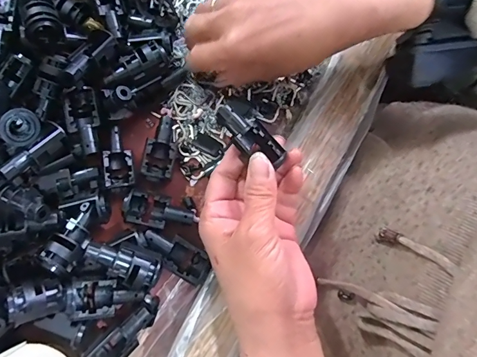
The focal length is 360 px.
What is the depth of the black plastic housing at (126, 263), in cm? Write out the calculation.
Endpoints: (84, 249), (157, 280)
Actual size ~ 5.5 cm
Size in the image = sqrt((157 - 84)**2 + (280 - 249)**2) = 79 px
Distance from the camera = focal length * actual size / size in the image = 360 * 5.5 / 79 = 25.1 cm
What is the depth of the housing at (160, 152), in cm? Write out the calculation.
Endpoints: (168, 114), (153, 182)
Actual size ~ 5.6 cm
Size in the image = sqrt((168 - 153)**2 + (182 - 114)**2) = 70 px
Distance from the camera = focal length * actual size / size in the image = 360 * 5.6 / 70 = 28.8 cm
